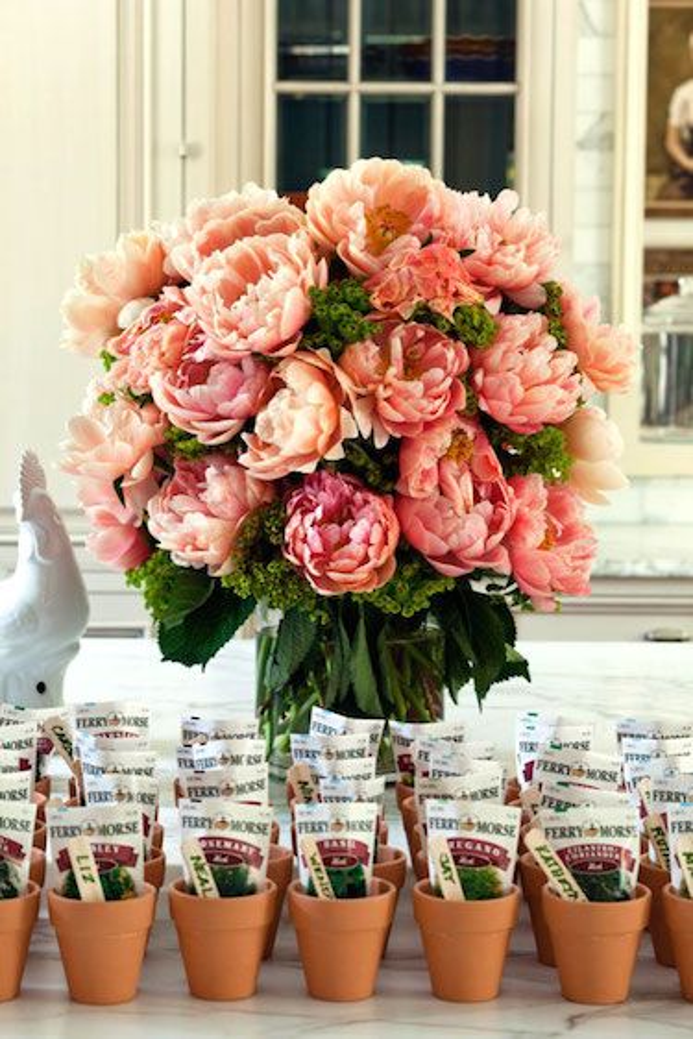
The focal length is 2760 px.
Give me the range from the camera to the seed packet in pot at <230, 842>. About 7.9 ft
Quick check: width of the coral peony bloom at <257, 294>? About 0.4 ft
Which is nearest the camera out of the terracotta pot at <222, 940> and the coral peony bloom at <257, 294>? The terracotta pot
